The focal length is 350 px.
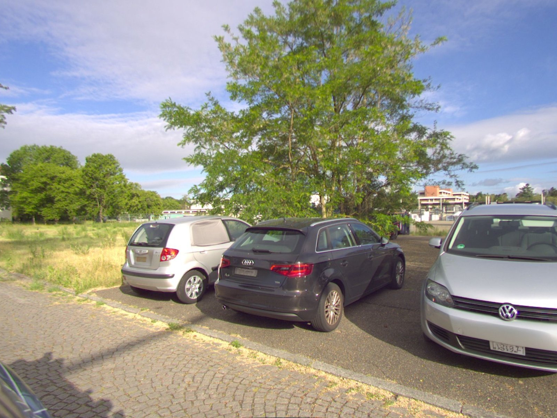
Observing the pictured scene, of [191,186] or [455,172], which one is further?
[455,172]

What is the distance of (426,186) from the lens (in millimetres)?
13743

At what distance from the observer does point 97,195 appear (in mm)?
55964

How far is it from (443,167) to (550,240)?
1065cm

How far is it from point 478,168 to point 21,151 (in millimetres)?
94730

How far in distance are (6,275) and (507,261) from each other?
11.9 metres

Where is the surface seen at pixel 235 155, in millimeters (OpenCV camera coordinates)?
(-1216, -1493, 9916)

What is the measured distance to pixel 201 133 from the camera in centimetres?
1027

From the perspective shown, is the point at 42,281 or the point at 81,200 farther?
the point at 81,200

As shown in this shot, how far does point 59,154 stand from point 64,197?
24.9 meters

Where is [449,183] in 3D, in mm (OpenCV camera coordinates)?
(6690, -969, 13424)

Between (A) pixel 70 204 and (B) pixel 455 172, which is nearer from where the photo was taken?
(B) pixel 455 172

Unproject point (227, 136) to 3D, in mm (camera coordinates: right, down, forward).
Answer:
(-1550, -2149, 10542)

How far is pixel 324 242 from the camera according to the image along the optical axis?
4.66 m

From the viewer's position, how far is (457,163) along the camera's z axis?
13608 millimetres

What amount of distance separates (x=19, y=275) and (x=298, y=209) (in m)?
7.49

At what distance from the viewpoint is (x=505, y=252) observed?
3.80 metres

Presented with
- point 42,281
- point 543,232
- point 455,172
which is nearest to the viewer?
point 543,232

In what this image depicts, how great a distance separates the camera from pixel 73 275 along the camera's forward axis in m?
8.30

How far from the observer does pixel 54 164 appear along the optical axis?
76482 mm

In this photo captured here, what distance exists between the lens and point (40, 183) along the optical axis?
61.3m

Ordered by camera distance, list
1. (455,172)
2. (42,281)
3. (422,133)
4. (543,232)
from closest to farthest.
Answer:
(543,232)
(42,281)
(455,172)
(422,133)

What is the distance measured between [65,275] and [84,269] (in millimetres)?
418
